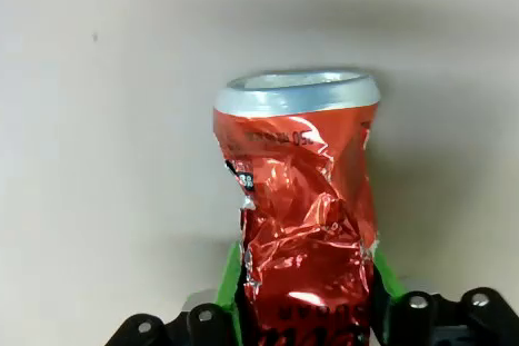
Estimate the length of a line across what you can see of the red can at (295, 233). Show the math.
Physical size ≈ 3.9 cm
Edges: (241, 233), (376, 233)
Apparent size = 376 − 241 = 135 px
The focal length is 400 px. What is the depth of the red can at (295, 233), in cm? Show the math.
Depth = focal length × physical size / apparent size = 400 × 3.9 / 135 = 11.6 cm
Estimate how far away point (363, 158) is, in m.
0.113
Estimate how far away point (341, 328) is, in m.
0.107
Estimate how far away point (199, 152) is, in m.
0.132
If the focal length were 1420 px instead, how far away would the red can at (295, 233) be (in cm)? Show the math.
Depth = focal length × physical size / apparent size = 1420 × 3.9 / 135 = 41.0 cm
